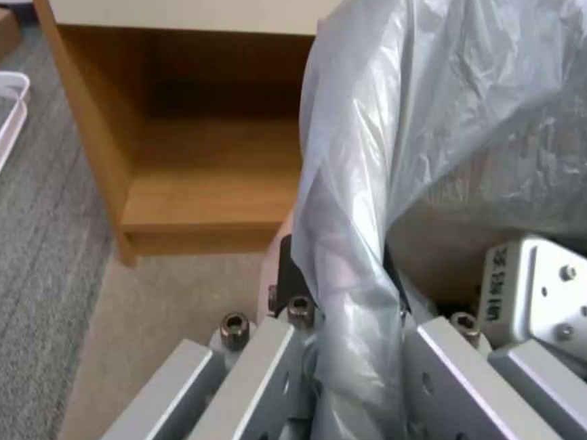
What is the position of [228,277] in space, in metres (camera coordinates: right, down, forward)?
(-0.097, 0.066, 0.501)

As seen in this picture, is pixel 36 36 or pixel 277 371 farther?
pixel 36 36

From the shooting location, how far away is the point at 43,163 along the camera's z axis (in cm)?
59.4

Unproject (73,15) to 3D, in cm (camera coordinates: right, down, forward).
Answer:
(-19.7, -13.8, 29.6)

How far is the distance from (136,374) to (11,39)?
74.4 centimetres

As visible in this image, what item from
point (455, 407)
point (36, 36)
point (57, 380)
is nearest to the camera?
point (455, 407)

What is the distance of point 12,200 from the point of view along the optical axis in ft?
1.785

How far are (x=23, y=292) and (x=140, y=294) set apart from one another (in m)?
0.158

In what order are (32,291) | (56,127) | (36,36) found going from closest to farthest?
(32,291) < (56,127) < (36,36)

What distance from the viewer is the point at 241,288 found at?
49.4cm

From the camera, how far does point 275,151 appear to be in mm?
560

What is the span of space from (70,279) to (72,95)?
0.233 metres

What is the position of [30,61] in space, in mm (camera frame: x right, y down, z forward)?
(-602, -272, 758)

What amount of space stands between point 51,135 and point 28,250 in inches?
8.54

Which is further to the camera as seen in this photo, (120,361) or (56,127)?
(56,127)

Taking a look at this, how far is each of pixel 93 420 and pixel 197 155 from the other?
0.307 meters

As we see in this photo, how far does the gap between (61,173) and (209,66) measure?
30.1 cm

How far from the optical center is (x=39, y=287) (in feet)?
1.535

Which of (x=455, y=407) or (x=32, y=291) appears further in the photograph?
(x=32, y=291)

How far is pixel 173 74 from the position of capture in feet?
2.115

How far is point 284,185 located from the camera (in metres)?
0.520

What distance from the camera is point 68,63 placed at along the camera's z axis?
324mm

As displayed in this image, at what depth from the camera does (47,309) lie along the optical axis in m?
0.452
